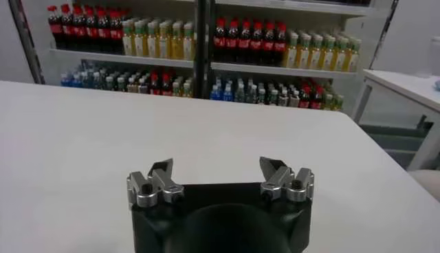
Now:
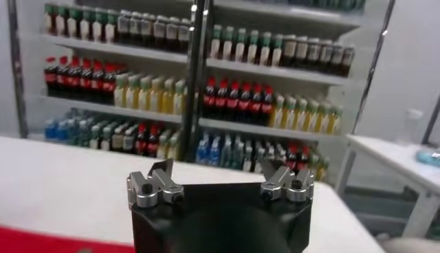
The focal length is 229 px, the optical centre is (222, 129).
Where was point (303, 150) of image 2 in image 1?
[317, 90]
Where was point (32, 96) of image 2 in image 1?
[43, 50]
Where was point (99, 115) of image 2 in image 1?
[110, 65]
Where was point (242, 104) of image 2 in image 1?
[254, 44]
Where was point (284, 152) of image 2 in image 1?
[297, 92]
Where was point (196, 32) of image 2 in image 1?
out of view
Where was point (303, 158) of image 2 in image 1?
[317, 97]
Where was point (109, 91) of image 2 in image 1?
[117, 39]
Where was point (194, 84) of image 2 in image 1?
[203, 25]
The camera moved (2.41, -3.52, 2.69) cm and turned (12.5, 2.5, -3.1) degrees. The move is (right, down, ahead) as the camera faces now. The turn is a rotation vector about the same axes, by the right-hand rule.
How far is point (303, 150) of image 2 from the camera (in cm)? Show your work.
In image 1: (317, 90)
Lens distortion: small
Corrected for the turn = (317, 90) rotated by (-12.5, -2.5, 3.1) degrees = (305, 145)
Parallax in y = 145 − 150 = -5 px, too small to triangulate
Depth ≈ 147.6 cm
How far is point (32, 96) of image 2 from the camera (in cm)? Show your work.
In image 1: (43, 50)
Lens distortion: small
Corrected for the turn = (43, 50) rotated by (-12.5, -2.5, 3.1) degrees = (40, 92)
Parallax in x = 40 − 32 = 8 px, too small to triangulate
Depth ≈ 134.0 cm
